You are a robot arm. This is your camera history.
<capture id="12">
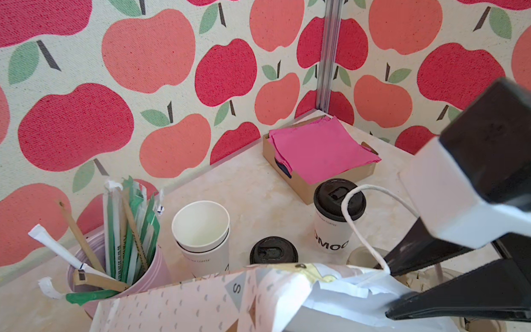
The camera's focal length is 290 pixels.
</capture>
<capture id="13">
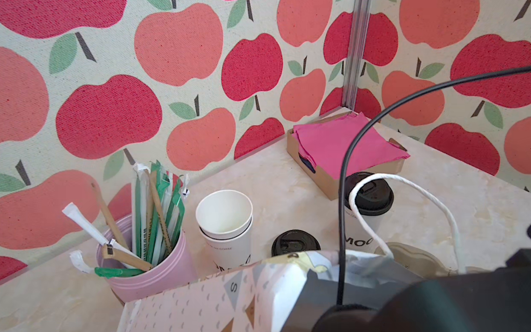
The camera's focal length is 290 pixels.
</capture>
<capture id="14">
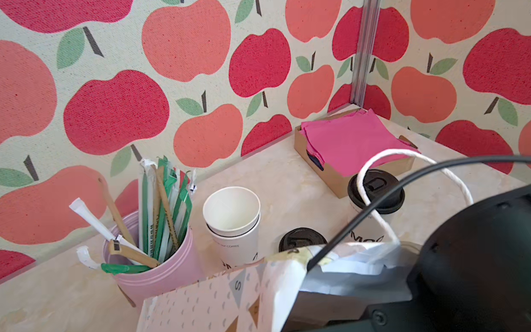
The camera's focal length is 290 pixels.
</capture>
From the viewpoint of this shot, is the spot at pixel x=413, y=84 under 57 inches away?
Yes
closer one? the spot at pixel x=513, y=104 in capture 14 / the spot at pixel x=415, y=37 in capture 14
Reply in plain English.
Weighing the spot at pixel x=513, y=104 in capture 14 against the spot at pixel x=415, y=37 in capture 14 for camera distance, the nearer is the spot at pixel x=513, y=104 in capture 14.
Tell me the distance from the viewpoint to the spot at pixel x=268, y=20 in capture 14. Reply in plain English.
In camera coordinates, the spot at pixel x=268, y=20 in capture 14 has a depth of 26.7 inches.
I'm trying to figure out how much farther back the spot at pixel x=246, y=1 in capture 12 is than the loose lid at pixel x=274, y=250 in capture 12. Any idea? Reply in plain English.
The distance from the camera to the spot at pixel x=246, y=1 in capture 12 exceeds that to the loose lid at pixel x=274, y=250 in capture 12 by 6.2 inches.
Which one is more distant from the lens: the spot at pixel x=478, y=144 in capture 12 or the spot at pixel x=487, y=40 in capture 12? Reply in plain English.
Comparing the spot at pixel x=478, y=144 in capture 12 with the spot at pixel x=487, y=40 in capture 12, the object at greater depth is the spot at pixel x=487, y=40 in capture 12.
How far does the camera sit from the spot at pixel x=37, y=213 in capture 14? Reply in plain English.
In camera coordinates, the spot at pixel x=37, y=213 in capture 14 has a depth of 20.6 inches.
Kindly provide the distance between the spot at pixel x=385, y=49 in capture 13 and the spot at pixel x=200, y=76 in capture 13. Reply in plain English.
The distance separating the spot at pixel x=385, y=49 in capture 13 and the spot at pixel x=200, y=76 in capture 13 is roughly 21.4 inches.
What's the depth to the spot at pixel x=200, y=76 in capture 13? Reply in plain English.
The depth at the spot at pixel x=200, y=76 in capture 13 is 25.1 inches.
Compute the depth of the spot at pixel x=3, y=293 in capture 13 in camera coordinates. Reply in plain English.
Measured from the camera, the spot at pixel x=3, y=293 in capture 13 is 19.1 inches away.
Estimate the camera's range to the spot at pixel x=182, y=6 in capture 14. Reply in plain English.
The distance from the camera to the spot at pixel x=182, y=6 in capture 14 is 21.7 inches.
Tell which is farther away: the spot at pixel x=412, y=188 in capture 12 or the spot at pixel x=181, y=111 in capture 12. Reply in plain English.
When the spot at pixel x=412, y=188 in capture 12 and the spot at pixel x=181, y=111 in capture 12 are compared by camera distance, the farther is the spot at pixel x=181, y=111 in capture 12.
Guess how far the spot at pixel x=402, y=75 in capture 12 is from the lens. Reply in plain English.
The depth at the spot at pixel x=402, y=75 in capture 12 is 31.1 inches.
